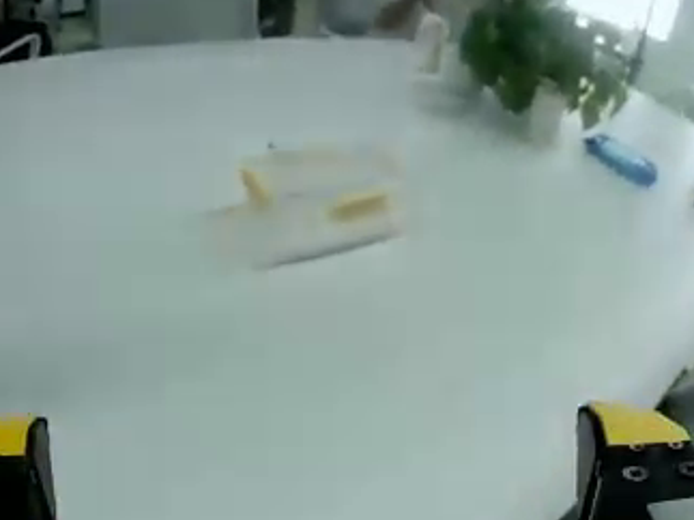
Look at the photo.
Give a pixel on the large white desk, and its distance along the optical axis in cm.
[261, 400], 34.2 centimetres
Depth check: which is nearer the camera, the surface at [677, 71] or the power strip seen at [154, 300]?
power strip not found
